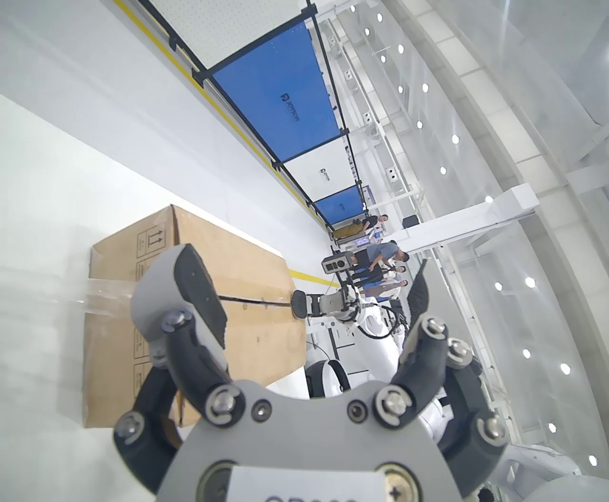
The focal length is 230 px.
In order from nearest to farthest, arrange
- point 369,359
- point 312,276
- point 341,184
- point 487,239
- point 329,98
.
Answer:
1. point 369,359
2. point 329,98
3. point 312,276
4. point 341,184
5. point 487,239

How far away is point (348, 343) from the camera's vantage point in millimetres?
3116

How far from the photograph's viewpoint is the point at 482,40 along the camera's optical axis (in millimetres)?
4292

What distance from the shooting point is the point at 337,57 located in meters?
5.676

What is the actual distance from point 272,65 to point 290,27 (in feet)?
1.126

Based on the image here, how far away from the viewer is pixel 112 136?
107.6 centimetres

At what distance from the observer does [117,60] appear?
1.200 m

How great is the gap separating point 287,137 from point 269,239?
1.411 m

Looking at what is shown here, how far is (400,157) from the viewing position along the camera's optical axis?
21.380 feet

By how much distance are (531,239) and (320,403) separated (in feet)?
21.747

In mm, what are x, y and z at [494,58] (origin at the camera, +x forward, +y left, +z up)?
(4252, -3807, 4013)

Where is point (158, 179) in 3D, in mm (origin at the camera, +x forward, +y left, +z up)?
(1270, 876, 409)

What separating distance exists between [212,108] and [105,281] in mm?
2390

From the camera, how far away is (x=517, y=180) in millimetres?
4387

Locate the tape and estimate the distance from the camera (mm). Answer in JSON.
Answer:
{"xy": [105, 295], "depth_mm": 273}

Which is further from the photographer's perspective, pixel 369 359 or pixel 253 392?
pixel 369 359

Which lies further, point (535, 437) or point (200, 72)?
point (535, 437)

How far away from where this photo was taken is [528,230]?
4682 mm
